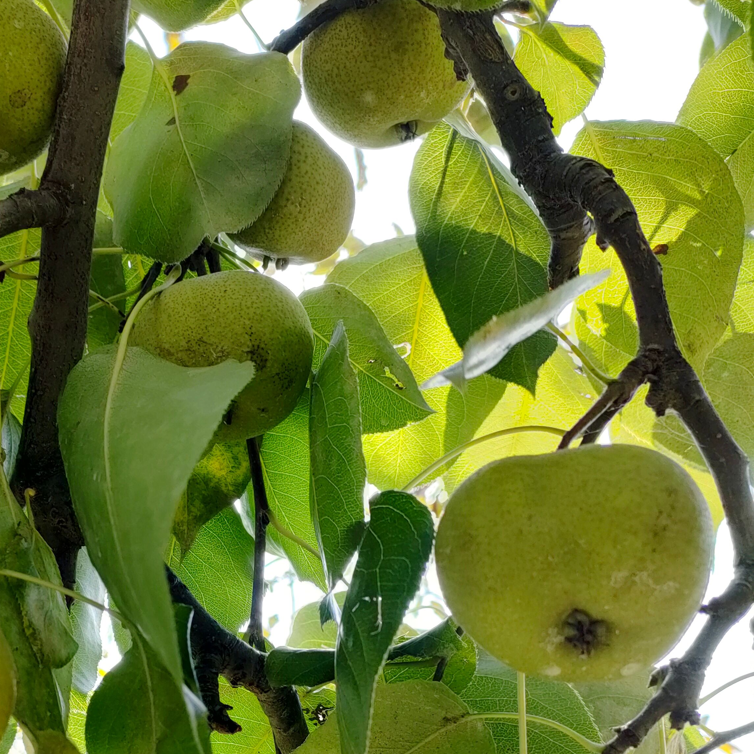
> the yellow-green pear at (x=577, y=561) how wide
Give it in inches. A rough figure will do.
~3 inches
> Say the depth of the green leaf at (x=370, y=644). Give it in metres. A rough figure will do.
~0.44 metres
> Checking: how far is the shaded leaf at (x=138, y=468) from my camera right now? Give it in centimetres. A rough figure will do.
~41 centimetres
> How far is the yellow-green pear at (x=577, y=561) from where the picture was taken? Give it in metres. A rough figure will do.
~0.44 metres
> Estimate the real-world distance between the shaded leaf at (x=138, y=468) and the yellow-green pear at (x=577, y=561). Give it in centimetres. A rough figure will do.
~12 centimetres
